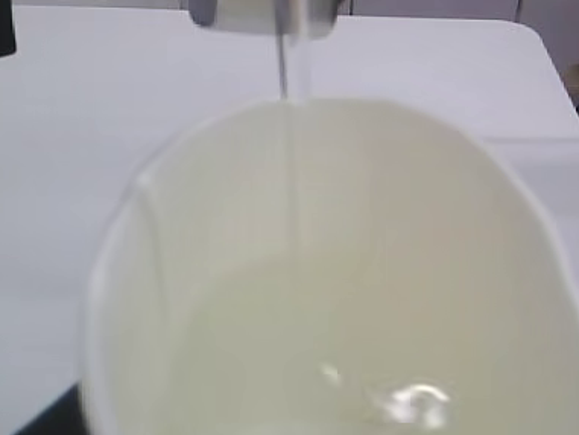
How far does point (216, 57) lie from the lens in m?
0.49

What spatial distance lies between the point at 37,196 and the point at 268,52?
197mm

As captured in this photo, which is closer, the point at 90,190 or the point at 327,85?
the point at 90,190

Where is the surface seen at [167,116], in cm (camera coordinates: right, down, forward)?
(-7.0, -5.9, 43.4)

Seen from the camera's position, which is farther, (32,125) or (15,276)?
(32,125)

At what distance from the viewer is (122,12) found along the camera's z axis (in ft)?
1.83

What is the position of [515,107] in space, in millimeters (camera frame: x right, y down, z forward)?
(135, -65, 438)

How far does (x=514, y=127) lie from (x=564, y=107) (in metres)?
0.04

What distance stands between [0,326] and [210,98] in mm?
199

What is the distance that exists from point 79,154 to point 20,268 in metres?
0.09

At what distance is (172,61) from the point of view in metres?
0.49

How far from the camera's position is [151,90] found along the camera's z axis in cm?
45.9

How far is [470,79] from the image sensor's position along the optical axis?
0.47 m

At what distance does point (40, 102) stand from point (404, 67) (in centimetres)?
22.8

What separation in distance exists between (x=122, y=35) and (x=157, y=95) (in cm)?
9.7

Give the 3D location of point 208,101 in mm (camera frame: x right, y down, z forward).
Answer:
(-48, -70, 448)

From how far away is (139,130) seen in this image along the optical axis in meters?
0.42

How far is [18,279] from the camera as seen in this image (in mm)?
325

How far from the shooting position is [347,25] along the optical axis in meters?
0.54

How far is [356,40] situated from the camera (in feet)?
1.69
